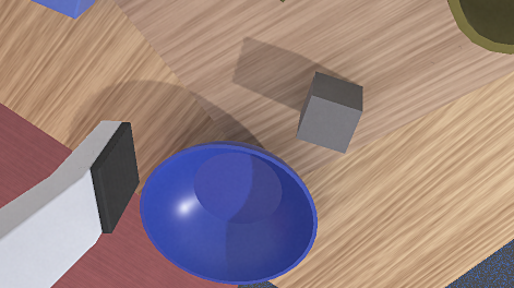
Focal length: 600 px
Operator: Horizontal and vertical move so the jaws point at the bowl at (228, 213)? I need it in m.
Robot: 0.093 metres to the left / 0.211 metres down
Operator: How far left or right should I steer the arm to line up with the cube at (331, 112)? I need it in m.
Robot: 0.010 metres to the left
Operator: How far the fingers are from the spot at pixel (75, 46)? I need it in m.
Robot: 0.321 metres
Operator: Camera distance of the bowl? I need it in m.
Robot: 0.473 metres
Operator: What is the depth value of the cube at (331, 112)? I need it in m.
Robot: 0.391 metres
